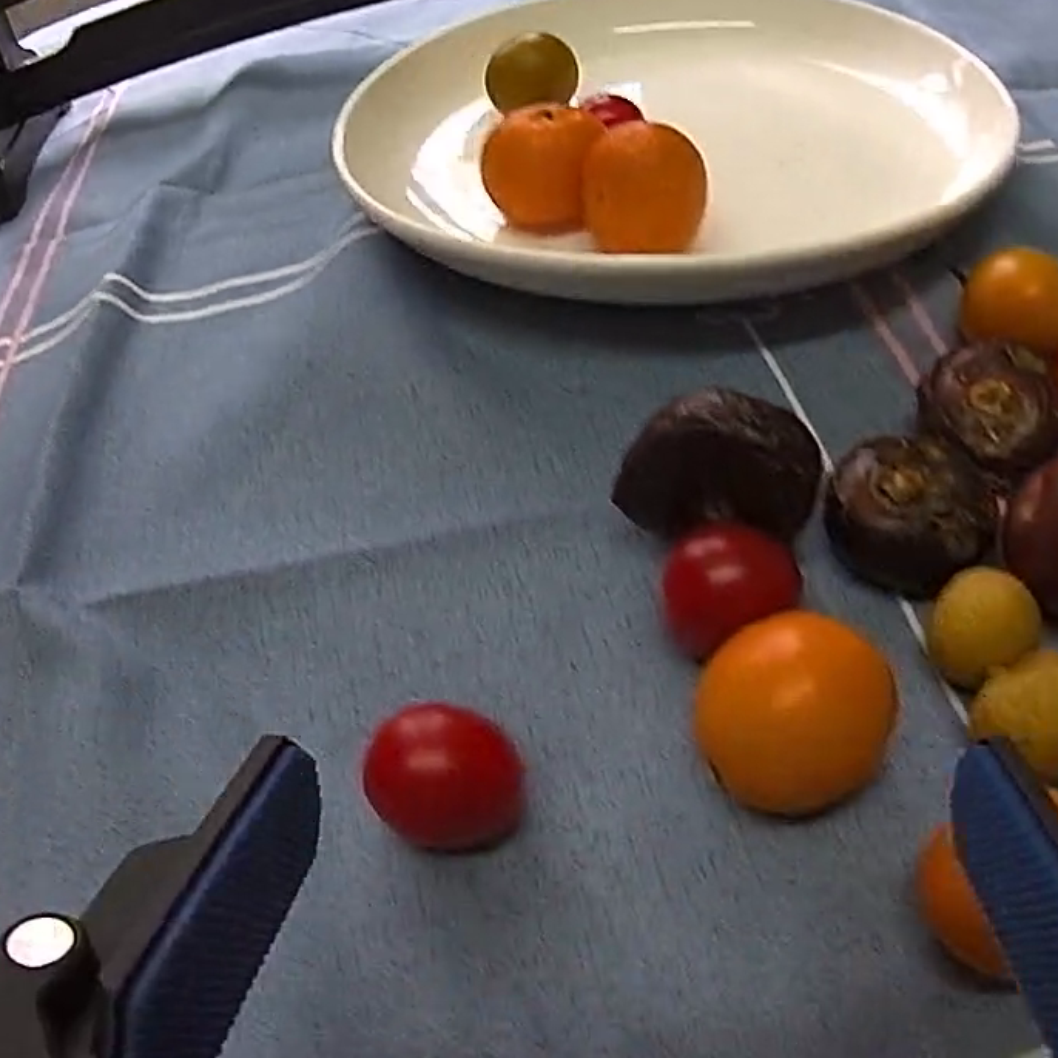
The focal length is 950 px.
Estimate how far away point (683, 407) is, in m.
0.208
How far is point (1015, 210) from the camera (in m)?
0.317
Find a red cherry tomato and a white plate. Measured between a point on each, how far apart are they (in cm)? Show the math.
Red cherry tomato: at (443, 774), depth ≈ 17.0 cm
White plate: at (895, 168), depth ≈ 33.0 cm
Offset in the image plane ≈ 22.1 cm
Depth offset = 33.0 − 17.0 = 16.0 cm
Distance = √(offset in the image plane² + depth offset²) = √(22.1² + 16.0²) = 27.3 cm
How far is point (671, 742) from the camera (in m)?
0.195
